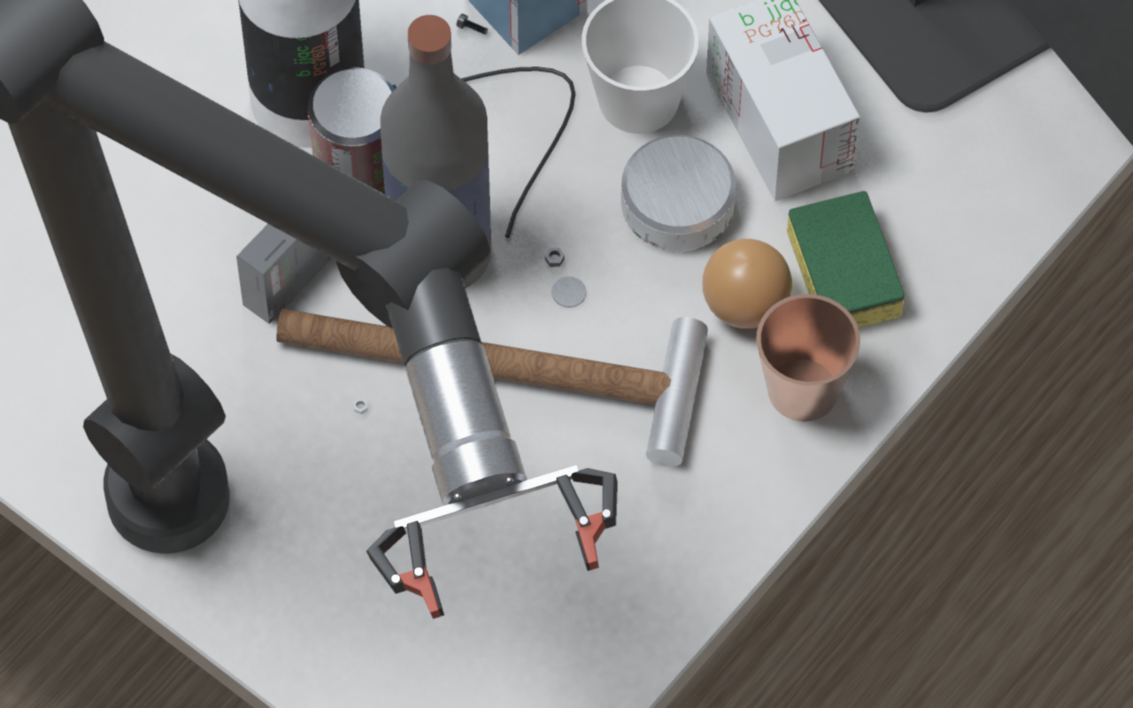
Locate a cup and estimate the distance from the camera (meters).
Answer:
(639, 60), 3.370 meters

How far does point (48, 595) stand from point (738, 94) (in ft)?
3.08

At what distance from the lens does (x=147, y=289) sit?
2963 mm

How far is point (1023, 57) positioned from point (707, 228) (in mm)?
292

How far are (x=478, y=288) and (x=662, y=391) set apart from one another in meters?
0.17

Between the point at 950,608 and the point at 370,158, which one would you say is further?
the point at 950,608

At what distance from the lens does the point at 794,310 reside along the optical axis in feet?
10.52

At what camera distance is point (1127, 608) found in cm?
391.4

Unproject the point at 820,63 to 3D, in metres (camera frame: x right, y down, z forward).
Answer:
(0.188, -0.215, 3.287)

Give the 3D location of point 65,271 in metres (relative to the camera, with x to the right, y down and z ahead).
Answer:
(-0.329, -0.054, 2.915)

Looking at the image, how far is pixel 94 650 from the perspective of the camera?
3.90 meters

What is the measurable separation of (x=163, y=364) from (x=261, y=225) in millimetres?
318

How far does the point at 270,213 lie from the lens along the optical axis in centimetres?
280.7

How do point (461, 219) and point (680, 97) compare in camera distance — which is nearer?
point (461, 219)

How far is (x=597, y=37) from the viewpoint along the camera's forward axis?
332.1 centimetres

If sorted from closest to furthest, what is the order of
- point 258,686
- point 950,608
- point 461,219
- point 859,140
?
point 461,219 < point 258,686 < point 859,140 < point 950,608

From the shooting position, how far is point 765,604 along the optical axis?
3916 millimetres

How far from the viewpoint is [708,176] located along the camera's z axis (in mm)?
3293
